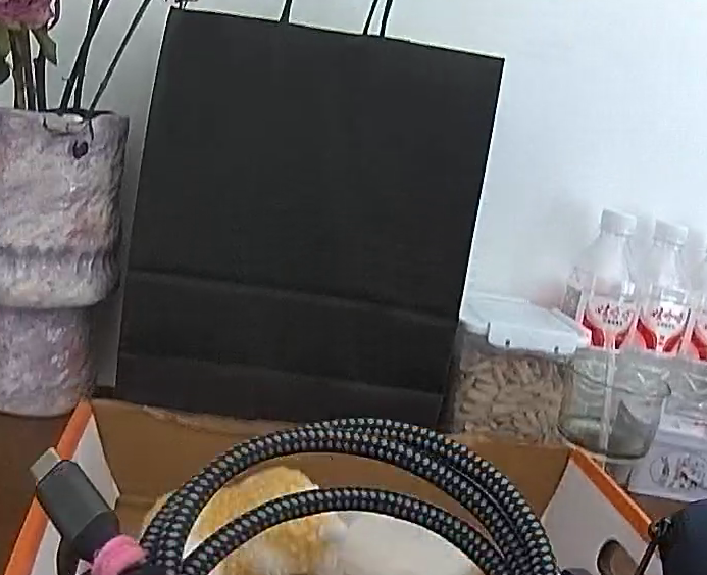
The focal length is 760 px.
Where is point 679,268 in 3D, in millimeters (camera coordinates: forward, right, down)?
(687, 313, -25)

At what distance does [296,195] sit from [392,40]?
0.445ft

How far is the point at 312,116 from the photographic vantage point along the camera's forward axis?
1.796 feet

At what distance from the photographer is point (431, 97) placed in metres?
0.545

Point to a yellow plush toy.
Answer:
(256, 550)

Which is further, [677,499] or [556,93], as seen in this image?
[556,93]

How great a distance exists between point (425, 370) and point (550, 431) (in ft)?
0.417

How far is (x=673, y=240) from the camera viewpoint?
673 millimetres

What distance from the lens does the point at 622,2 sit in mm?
653

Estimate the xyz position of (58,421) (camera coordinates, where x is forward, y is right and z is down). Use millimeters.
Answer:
(566, -234, 101)

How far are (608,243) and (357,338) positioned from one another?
10.02 inches

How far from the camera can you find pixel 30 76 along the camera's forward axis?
0.499m

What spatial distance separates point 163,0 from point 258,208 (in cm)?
21.5

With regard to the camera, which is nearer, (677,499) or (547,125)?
(677,499)

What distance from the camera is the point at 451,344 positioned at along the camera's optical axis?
0.580 meters

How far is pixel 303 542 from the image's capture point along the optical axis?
1.272 ft

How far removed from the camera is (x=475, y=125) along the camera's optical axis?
1.789 feet
